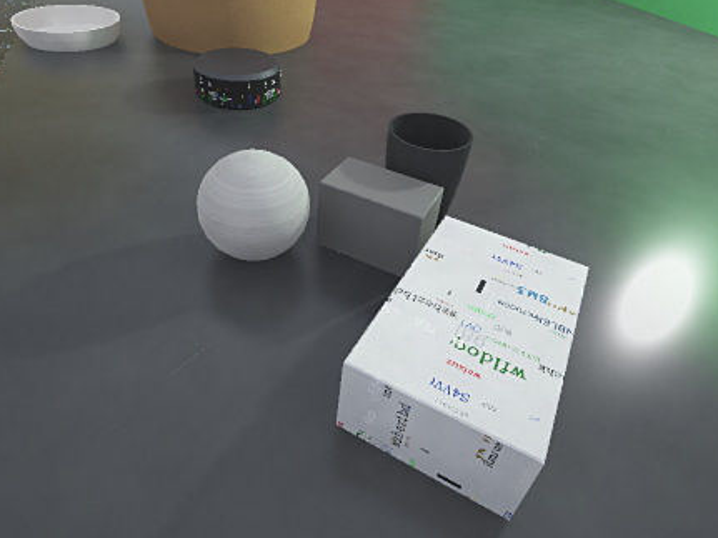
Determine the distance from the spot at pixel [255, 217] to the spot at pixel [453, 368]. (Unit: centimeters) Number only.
13.1
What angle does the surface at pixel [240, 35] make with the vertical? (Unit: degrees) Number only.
8
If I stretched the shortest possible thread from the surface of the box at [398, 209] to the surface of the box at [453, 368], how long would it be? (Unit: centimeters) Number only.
0.9
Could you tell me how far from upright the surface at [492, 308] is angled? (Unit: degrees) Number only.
90
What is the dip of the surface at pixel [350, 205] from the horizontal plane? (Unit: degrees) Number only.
90
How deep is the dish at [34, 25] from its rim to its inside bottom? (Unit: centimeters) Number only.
2.1
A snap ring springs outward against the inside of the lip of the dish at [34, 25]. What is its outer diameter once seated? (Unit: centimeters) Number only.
11.0
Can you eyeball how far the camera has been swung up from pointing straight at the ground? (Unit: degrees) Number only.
48
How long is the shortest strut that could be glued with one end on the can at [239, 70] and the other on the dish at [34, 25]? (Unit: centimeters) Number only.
15.7
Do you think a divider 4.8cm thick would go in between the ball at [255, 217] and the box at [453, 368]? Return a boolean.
true
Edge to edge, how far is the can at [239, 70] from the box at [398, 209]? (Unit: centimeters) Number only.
18.5
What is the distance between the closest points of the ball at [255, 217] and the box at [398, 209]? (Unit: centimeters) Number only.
0.6
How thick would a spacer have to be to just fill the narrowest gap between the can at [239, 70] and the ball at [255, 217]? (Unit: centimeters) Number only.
17.1
